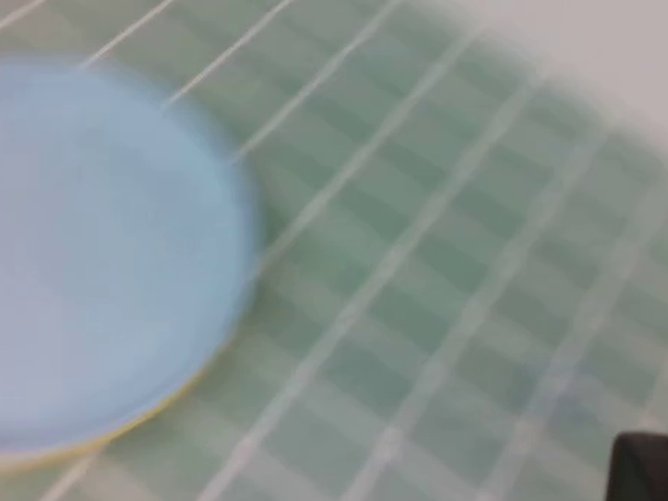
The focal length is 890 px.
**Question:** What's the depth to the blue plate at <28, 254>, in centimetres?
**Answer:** 40.3 centimetres

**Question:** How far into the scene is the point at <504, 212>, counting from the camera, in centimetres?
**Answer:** 49.6 centimetres

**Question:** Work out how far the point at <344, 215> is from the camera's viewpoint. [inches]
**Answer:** 18.3 inches

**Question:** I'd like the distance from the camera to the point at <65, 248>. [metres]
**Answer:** 0.409 metres

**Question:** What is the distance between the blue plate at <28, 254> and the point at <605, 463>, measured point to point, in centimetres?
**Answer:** 28.0 centimetres

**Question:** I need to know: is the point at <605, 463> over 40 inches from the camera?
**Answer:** nope

